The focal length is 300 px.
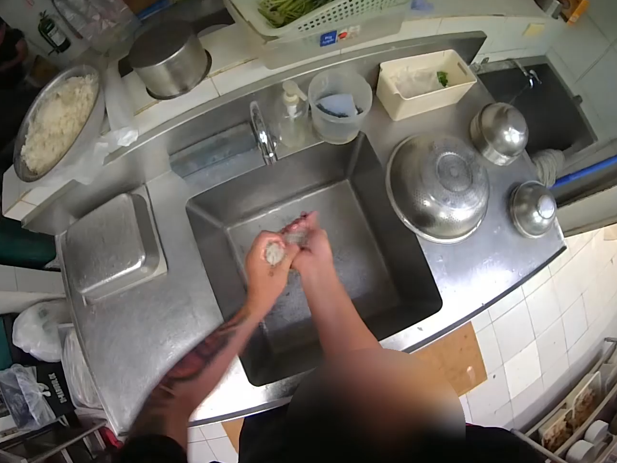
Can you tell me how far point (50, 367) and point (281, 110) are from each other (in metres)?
1.56

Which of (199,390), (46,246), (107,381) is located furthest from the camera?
(46,246)

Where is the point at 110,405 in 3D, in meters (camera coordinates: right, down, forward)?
(-0.538, 0.486, 0.575)

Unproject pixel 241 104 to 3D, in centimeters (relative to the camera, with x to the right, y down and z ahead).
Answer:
(-14.8, -28.5, 60.8)

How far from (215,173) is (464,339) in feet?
4.62

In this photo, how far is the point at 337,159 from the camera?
100.7 centimetres

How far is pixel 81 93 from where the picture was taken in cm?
43.3

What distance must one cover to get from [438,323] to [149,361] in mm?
718

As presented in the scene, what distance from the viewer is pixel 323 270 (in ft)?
1.67

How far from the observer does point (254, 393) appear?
0.61m

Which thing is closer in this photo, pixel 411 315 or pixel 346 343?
pixel 346 343

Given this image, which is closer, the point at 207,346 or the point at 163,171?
the point at 207,346

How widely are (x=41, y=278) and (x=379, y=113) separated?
5.544ft

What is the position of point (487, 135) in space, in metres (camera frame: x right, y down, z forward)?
(0.474, -0.250, 0.646)

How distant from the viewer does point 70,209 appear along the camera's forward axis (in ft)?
2.12

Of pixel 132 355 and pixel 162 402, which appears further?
pixel 132 355

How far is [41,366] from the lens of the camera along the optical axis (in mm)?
875

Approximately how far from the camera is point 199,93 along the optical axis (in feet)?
1.75

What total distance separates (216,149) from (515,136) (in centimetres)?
77.1

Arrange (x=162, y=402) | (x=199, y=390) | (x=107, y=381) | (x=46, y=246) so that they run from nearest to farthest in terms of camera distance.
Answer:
(x=162, y=402) → (x=199, y=390) → (x=107, y=381) → (x=46, y=246)

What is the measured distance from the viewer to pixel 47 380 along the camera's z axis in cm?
86.1

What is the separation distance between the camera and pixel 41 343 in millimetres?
881

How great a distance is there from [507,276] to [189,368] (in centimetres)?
75.5
